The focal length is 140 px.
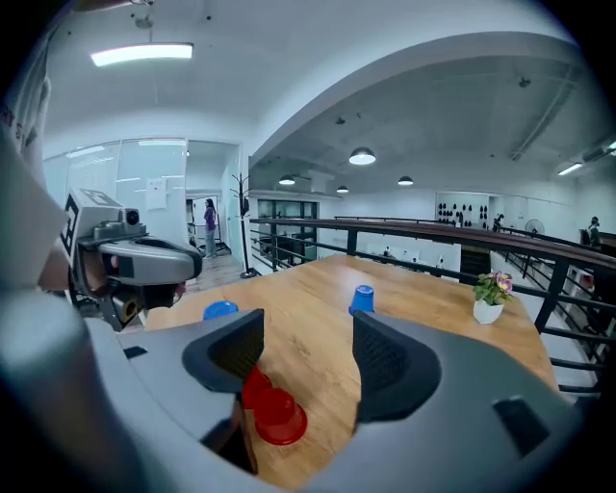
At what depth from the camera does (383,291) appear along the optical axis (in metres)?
0.481

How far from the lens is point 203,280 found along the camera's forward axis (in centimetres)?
218.0

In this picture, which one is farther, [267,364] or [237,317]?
[267,364]

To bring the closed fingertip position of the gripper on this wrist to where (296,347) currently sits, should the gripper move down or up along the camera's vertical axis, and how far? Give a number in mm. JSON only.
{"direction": "down", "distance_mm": 169}

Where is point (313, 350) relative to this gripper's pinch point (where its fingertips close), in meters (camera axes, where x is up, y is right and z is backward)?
(-0.171, 0.018, -0.157)

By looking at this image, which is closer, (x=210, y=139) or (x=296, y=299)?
(x=296, y=299)

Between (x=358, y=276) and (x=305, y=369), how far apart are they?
0.456 m

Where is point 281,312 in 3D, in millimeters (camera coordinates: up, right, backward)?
(-197, -76, -390)

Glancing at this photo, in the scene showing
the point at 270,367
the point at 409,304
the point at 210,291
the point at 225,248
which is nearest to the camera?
the point at 270,367

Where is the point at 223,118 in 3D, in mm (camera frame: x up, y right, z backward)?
(2146, -1454, -1848)

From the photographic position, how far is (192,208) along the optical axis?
4042mm

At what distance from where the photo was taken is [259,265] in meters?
2.641

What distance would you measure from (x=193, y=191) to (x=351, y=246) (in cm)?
463.3

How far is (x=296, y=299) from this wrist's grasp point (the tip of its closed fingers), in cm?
37.3

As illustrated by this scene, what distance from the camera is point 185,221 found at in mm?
1820

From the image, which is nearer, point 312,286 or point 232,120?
point 312,286

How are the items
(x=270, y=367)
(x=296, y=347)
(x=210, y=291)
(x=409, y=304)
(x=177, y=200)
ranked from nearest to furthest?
1. (x=270, y=367)
2. (x=296, y=347)
3. (x=409, y=304)
4. (x=210, y=291)
5. (x=177, y=200)

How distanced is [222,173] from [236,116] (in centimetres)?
224.4

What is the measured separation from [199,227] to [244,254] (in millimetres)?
2853

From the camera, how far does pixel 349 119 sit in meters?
2.698

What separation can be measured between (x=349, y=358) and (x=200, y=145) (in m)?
3.476

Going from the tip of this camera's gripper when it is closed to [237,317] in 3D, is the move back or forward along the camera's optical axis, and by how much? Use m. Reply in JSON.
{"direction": "back", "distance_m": 0.032}

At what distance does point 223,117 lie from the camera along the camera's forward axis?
1.840 m

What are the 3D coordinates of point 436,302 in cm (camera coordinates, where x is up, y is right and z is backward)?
(-19.6, 42.1, -36.9)

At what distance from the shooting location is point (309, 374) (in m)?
0.210

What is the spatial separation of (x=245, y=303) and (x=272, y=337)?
17.1cm

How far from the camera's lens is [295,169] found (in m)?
5.523
